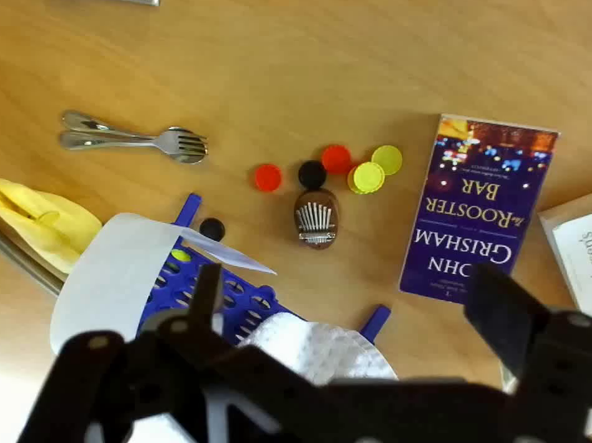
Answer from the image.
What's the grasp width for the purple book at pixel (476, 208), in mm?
Close to 105 millimetres.
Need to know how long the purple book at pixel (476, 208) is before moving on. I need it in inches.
About 7.4 inches.
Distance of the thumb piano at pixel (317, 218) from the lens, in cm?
It's roughly 49.7 centimetres from the lens.
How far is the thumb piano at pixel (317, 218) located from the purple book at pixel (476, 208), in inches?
Close to 6.3 inches.
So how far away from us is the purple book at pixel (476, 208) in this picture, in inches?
Around 17.8 inches.
